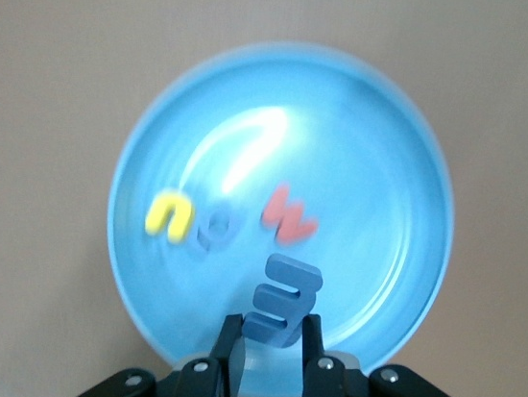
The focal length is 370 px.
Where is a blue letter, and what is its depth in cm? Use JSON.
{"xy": [282, 300], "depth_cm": 14.6}
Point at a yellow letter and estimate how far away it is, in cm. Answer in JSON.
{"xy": [181, 218], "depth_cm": 20.5}
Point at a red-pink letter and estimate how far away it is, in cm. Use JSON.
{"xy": [290, 213], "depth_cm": 22.3}
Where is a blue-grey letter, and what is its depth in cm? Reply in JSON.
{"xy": [215, 235], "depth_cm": 21.7}
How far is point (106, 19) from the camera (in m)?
0.21
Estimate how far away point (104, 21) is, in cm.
21.1
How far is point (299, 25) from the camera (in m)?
0.23
